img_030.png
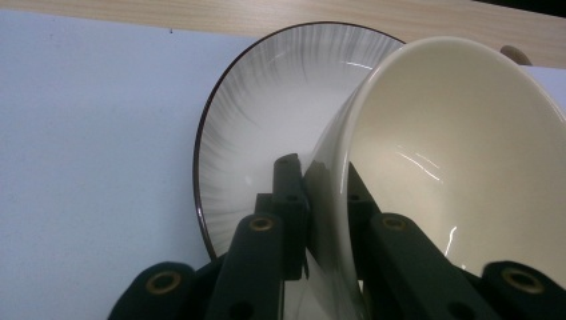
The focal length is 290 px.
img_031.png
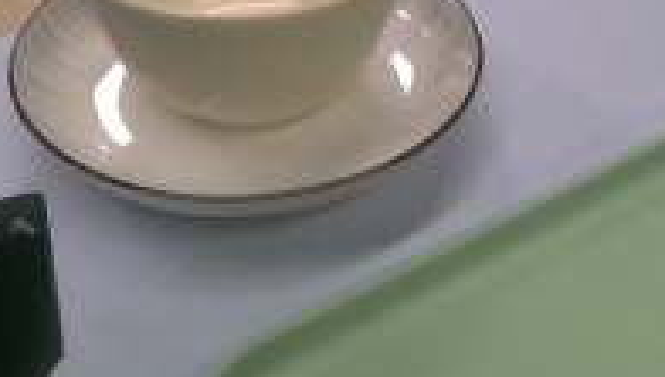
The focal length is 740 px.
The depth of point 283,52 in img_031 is 0.236 m.
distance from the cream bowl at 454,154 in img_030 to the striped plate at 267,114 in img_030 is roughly 0.092 m
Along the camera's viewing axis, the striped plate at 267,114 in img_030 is 0.156 m out.
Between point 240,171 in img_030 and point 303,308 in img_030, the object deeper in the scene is point 240,171 in img_030.
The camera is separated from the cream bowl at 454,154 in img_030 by 0.131 m.
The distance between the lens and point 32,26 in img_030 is 0.143 m.
